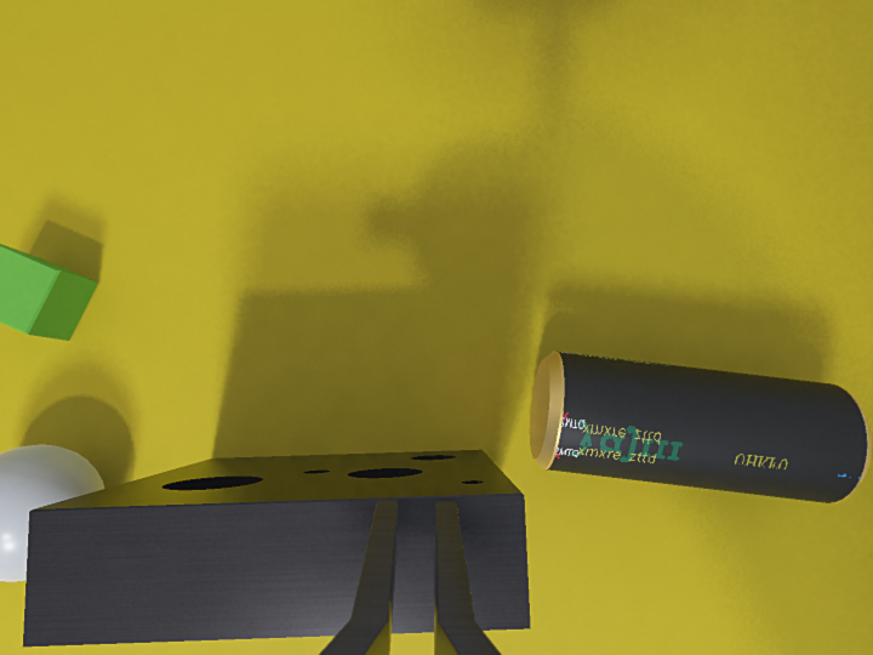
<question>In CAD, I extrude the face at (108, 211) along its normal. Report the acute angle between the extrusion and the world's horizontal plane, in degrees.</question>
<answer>90</answer>
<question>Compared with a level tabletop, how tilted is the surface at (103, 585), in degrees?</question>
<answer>0</answer>
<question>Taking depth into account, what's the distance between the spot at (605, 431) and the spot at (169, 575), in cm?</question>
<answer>16</answer>
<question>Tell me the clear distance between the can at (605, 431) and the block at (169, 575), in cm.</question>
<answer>2</answer>
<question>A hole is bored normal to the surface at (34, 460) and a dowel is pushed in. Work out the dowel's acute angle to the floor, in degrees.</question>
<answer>28</answer>
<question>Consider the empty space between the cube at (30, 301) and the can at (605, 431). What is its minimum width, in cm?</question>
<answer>22</answer>
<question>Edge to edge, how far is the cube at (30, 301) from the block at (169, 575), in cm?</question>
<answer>9</answer>
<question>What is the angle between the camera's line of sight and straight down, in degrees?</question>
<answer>7</answer>
